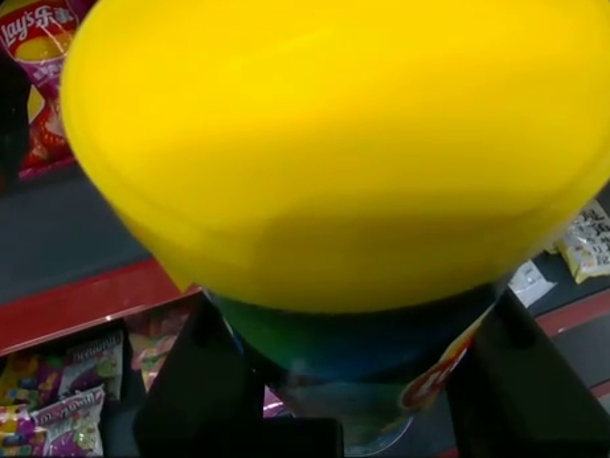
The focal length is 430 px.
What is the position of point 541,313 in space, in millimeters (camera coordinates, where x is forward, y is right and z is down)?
(702, 397, 141)

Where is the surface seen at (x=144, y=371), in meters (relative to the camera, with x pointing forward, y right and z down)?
(0.676, -0.252, 0.226)

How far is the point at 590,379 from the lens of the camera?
3.299ft

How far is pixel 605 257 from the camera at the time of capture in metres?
0.75

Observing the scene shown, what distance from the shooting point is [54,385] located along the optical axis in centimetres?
71.7

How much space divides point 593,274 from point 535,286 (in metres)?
0.11

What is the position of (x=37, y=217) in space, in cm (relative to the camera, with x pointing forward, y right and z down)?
(39.7, -24.6, -1.0)

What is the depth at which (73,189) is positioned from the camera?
422 mm

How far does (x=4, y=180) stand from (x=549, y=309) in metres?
0.80

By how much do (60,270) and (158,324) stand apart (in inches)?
17.57

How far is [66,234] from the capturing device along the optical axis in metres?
0.37

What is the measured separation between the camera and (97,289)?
0.33m

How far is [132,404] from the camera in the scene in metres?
0.68

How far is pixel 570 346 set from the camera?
1.07 metres

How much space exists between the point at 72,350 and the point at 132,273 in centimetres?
54.0

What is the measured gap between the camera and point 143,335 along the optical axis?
2.463 ft
